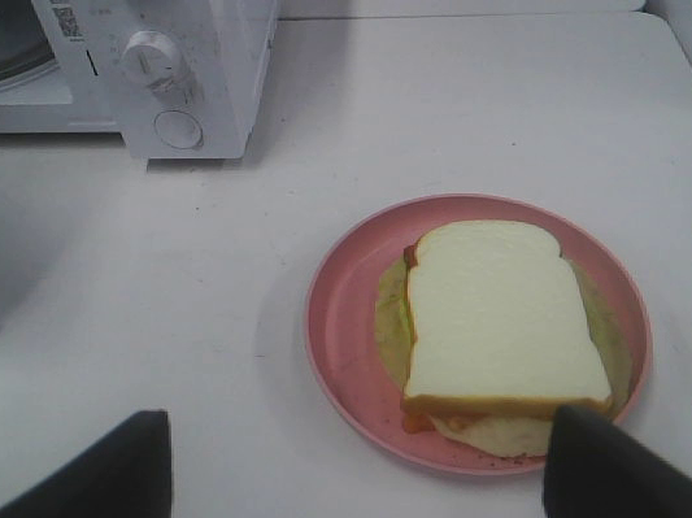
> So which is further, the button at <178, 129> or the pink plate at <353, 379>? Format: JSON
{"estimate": "button"}
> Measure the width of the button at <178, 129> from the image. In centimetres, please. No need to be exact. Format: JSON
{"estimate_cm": 4}
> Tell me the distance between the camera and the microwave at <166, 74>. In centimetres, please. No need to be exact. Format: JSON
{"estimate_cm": 45}
